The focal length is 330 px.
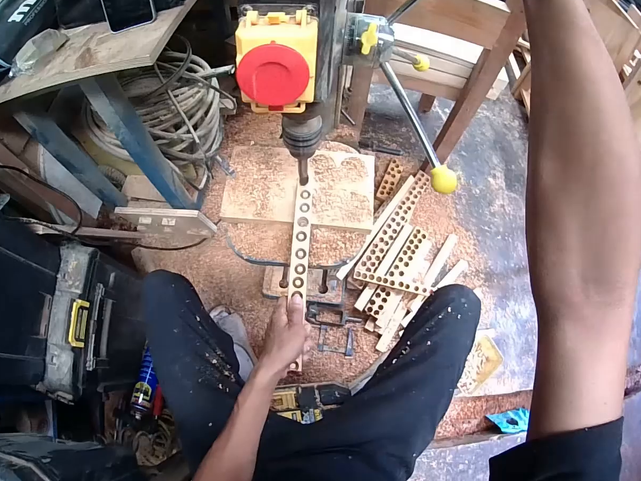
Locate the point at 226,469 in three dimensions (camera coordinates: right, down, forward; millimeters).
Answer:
(-120, 286, 325)

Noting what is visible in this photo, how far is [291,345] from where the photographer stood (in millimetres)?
414

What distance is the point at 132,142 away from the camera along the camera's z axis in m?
0.575

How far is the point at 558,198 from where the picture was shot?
143 millimetres

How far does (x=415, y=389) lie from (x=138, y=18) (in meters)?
0.708

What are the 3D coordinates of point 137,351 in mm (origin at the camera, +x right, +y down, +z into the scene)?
(-490, 290, 740)

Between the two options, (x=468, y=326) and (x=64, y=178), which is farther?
(x=64, y=178)

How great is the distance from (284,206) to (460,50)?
0.691 meters

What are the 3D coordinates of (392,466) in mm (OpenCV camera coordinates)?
(114, 359, 422)

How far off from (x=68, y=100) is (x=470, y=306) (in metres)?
1.157

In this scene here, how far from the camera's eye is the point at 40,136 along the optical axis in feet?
1.667

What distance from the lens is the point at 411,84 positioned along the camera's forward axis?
0.763 m

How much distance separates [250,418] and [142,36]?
542 millimetres

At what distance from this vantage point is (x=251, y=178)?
54.1 centimetres

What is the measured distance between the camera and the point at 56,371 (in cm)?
45.5

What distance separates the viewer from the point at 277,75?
16.3 centimetres

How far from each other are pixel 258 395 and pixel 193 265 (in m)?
0.673

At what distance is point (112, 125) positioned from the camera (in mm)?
514

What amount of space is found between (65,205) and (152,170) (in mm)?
440
